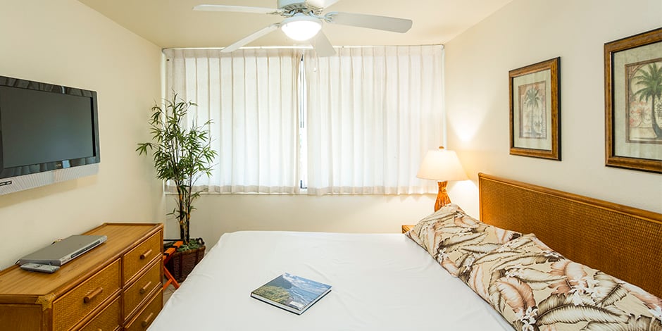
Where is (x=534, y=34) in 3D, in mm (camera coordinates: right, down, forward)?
(1395, -897, 2342)

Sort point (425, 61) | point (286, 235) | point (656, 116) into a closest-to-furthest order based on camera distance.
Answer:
point (656, 116) → point (286, 235) → point (425, 61)

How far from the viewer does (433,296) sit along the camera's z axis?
5.91 feet

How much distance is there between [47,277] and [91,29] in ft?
6.25

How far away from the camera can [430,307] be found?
169 cm

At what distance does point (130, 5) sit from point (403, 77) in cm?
267

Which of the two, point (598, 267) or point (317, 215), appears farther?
point (317, 215)

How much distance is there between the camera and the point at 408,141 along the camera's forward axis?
3.89m

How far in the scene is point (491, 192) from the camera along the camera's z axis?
2.84m

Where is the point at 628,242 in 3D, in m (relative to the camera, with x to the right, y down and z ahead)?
(1.39, 0.36, 1.60)

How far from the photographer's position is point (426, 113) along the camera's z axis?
12.7ft

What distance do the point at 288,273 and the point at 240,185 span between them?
2067mm

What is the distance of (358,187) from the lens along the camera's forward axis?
12.9ft

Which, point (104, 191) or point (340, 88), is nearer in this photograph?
point (104, 191)

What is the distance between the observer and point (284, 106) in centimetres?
390

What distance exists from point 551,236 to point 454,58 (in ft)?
7.12

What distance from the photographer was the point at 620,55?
5.50ft

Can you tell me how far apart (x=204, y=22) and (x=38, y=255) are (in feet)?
6.94

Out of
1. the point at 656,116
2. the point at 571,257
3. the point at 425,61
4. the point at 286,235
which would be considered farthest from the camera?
the point at 425,61

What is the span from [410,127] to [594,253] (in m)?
2.33

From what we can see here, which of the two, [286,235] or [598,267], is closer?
[598,267]

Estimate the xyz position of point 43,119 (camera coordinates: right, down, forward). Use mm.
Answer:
(-1744, -280, 2068)

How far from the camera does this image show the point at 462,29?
3293 millimetres
